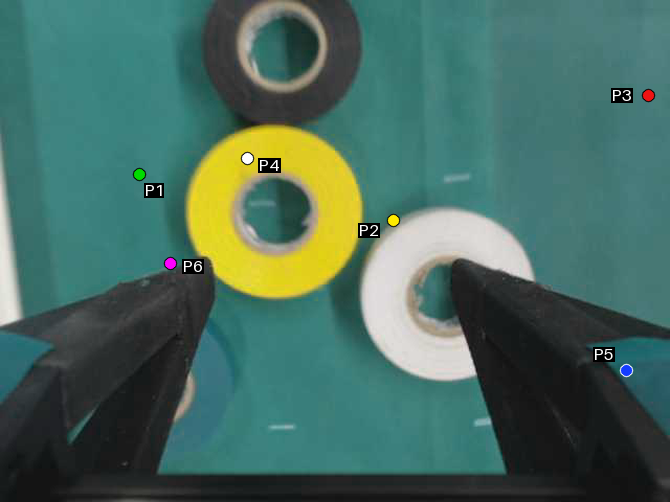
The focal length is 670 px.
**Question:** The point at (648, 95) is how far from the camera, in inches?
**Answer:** 12.4

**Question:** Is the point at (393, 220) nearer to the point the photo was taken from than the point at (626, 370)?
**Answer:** nope

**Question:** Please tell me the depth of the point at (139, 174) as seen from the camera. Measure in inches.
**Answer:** 12.1

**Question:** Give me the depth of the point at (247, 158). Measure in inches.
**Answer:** 11.4

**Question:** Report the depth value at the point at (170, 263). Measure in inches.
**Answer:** 12.3

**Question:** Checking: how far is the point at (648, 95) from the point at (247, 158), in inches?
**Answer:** 7.5

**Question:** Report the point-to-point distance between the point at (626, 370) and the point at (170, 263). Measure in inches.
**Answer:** 9.9

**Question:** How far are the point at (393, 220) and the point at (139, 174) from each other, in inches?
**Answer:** 4.7

